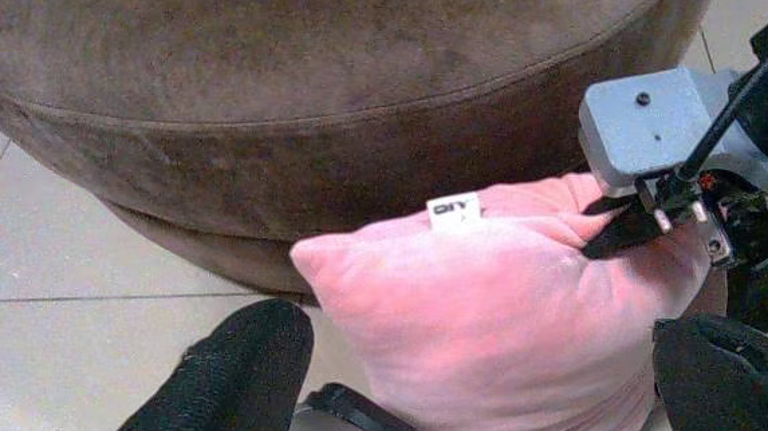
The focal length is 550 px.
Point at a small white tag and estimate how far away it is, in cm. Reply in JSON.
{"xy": [453, 208], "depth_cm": 32.4}
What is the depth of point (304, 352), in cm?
10.0
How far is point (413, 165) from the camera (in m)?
0.385
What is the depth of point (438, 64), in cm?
32.1
